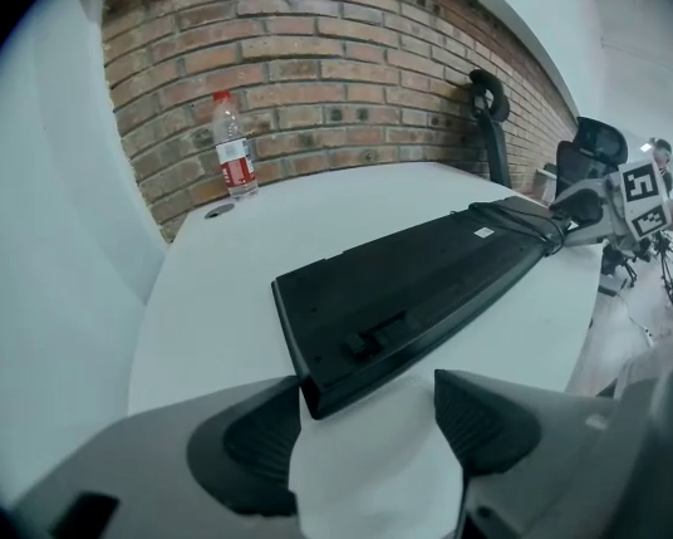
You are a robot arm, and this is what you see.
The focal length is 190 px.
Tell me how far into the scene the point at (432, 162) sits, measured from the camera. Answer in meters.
Approx. 0.589 meters
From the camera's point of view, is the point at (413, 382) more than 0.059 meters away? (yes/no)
Yes
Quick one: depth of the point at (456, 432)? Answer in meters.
Approx. 0.048 meters
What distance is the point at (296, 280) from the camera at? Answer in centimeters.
Approx. 16.1 centimeters
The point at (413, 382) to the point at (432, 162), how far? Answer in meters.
Approx. 0.734 meters
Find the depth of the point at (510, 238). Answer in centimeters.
Approx. 16.0 centimeters
